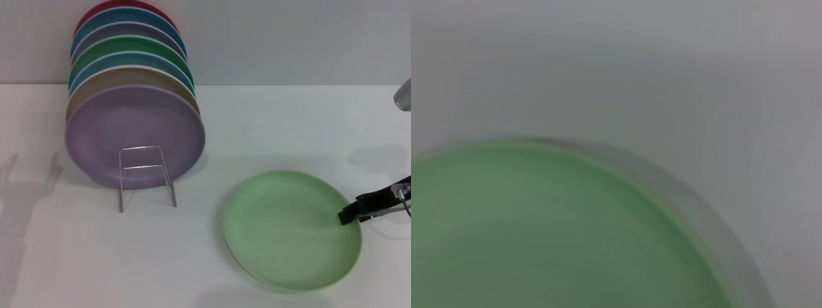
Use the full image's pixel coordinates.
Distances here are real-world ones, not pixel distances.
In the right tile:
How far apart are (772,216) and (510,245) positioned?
11.4 cm

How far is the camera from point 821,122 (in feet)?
0.845

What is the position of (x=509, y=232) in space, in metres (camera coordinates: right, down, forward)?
(-0.048, 0.035, 0.272)

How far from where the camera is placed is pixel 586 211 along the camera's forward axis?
261 mm

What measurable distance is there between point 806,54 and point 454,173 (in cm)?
16.1

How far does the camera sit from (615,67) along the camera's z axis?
28.1 cm

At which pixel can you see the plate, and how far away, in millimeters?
(509, 285), 269 millimeters

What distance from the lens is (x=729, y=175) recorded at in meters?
0.262

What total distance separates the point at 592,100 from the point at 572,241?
6.5 centimetres

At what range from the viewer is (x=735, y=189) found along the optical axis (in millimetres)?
260

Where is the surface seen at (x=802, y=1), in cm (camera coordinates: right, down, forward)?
(7.9, -6.5, 26.8)

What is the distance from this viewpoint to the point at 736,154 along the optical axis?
263mm

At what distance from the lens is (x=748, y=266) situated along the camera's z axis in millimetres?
254

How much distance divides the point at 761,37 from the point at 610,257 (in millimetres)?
115

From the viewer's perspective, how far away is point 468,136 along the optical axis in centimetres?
29.1
